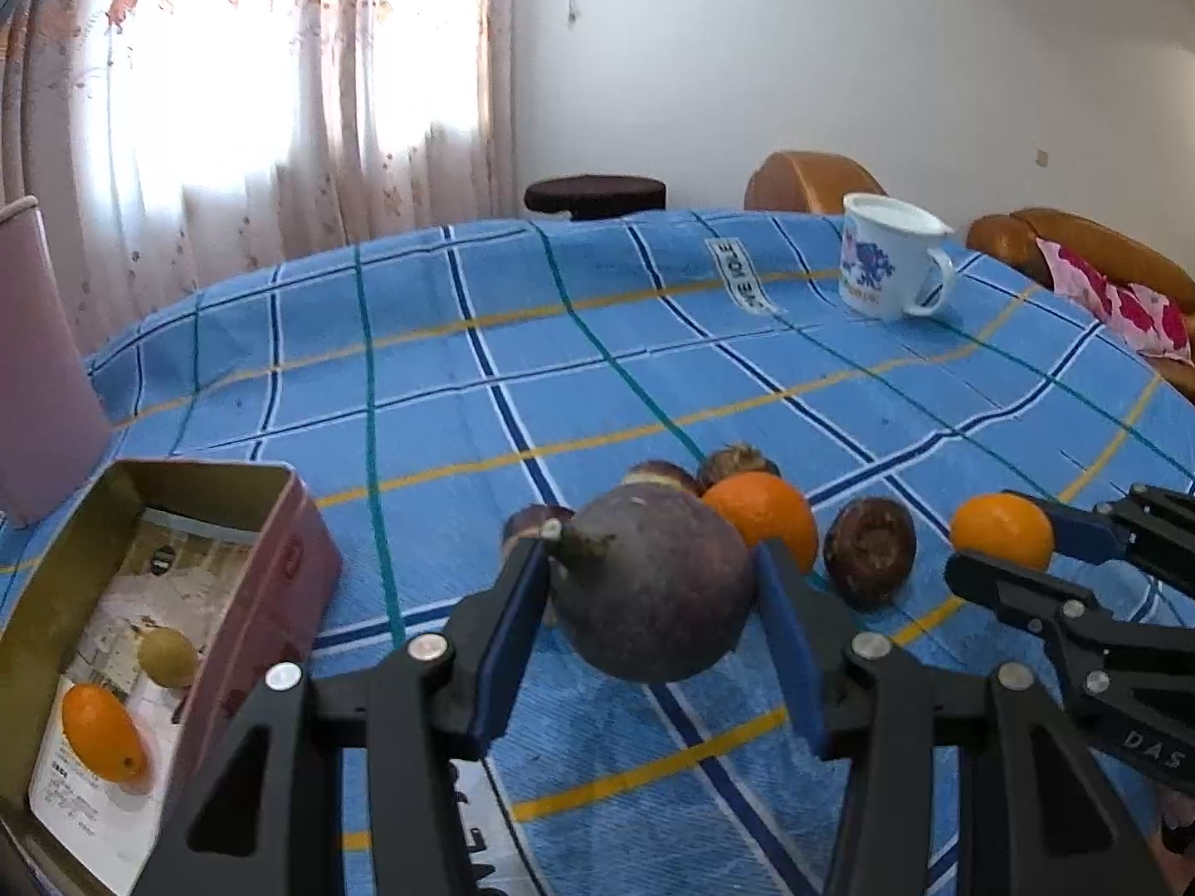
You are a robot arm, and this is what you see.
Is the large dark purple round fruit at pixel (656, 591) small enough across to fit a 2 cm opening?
no
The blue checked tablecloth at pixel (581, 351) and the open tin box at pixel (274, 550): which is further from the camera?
the blue checked tablecloth
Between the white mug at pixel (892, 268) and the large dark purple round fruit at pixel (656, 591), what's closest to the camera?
the large dark purple round fruit
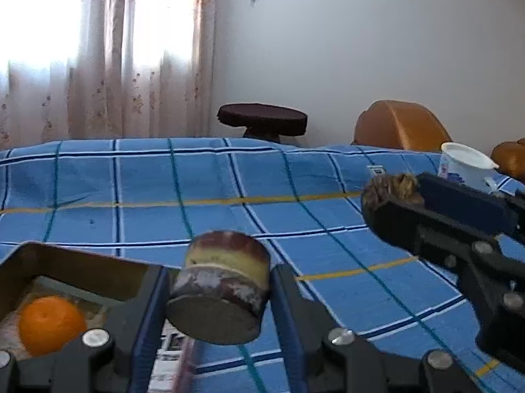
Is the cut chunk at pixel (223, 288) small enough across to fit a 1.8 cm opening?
no
